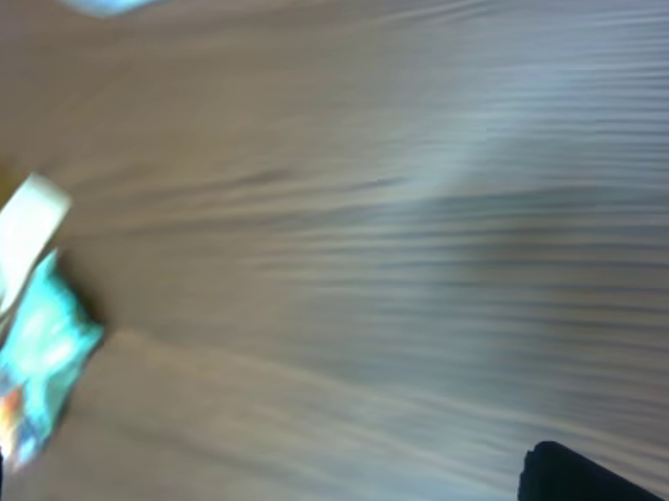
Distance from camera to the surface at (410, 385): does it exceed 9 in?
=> yes
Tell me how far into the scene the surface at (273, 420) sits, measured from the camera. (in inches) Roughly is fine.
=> 14 in
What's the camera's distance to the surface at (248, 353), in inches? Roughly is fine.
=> 14 in
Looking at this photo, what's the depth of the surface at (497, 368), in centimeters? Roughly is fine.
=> 30 cm
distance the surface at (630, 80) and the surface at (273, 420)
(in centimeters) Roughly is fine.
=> 27 cm
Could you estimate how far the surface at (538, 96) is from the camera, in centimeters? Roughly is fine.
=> 28 cm
